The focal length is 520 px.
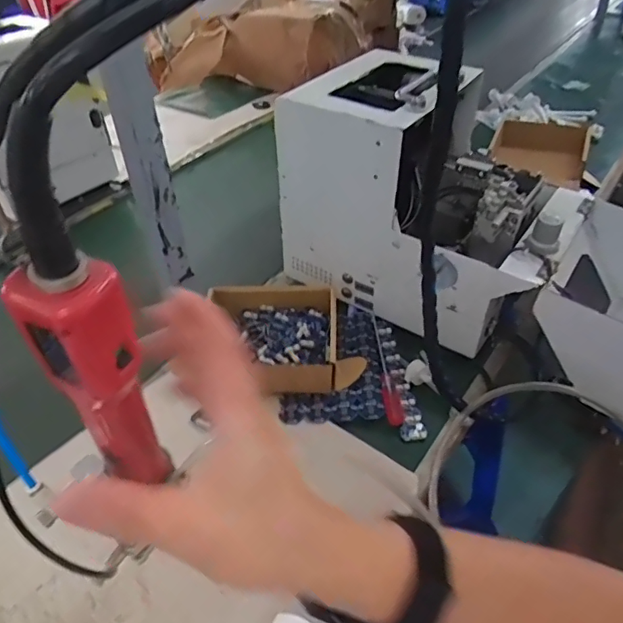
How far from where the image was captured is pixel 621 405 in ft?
1.85

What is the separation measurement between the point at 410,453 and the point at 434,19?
1590mm

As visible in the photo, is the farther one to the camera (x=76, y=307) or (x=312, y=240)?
(x=312, y=240)

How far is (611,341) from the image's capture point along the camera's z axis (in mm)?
528

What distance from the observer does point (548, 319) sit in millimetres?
555

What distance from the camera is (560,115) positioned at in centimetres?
123.9

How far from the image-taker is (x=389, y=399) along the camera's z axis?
59.8cm

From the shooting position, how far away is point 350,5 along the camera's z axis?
1243 millimetres

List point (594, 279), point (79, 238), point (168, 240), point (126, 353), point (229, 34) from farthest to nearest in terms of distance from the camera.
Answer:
point (229, 34), point (79, 238), point (594, 279), point (168, 240), point (126, 353)

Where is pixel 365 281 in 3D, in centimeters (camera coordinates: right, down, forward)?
(7.1, -3.9, 68.5)

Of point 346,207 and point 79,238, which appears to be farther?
point 79,238

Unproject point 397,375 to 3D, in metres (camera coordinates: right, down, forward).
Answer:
(0.104, 0.077, 0.634)

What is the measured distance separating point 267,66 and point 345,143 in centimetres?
80.8

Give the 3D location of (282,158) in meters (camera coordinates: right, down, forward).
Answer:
(-0.035, -0.187, 0.639)

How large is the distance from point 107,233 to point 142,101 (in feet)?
1.90

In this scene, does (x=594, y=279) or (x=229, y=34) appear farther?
(x=229, y=34)

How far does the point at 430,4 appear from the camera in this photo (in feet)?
5.54

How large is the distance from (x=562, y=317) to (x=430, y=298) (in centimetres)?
20.0

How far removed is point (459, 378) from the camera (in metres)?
0.66

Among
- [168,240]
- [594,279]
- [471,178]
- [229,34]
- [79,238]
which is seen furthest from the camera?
[229,34]

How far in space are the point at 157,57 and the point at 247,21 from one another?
42.8cm

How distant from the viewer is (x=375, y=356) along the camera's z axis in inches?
25.83

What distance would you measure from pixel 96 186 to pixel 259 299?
0.46 m
